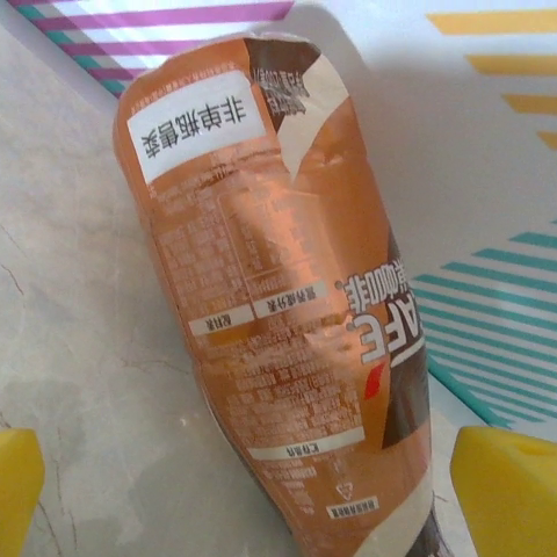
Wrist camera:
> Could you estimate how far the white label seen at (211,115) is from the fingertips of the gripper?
Around 68 mm
